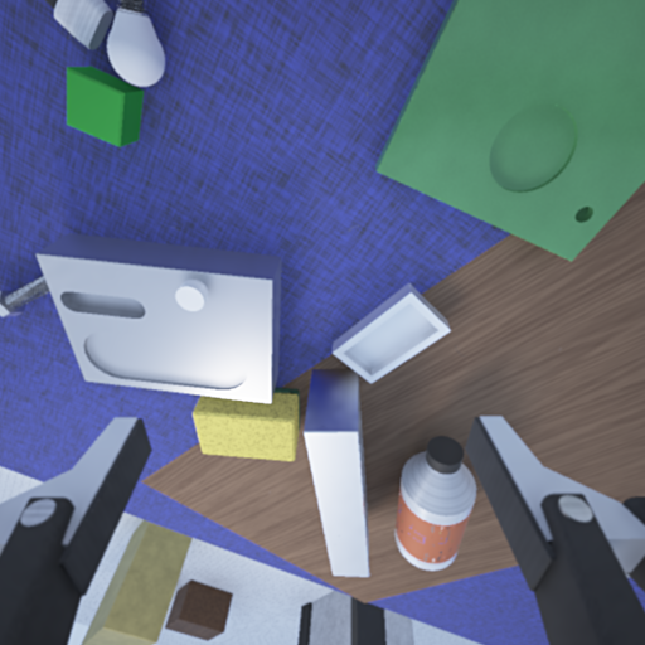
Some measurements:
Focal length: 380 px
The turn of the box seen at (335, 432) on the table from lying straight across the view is 84 deg.
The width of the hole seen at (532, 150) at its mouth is 4 cm.
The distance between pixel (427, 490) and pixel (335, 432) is 12 cm.
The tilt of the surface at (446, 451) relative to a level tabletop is 90 deg.
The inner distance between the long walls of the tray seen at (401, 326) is 3 cm.
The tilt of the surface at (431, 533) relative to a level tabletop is 13 deg.
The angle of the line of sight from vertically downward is 35 deg.
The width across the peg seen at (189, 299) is 2 cm.
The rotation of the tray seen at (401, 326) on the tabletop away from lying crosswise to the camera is 47 deg.
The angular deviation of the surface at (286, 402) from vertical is 0 deg.
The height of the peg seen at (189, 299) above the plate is 1 cm.
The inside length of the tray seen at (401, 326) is 7 cm.
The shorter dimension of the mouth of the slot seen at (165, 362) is 5 cm.
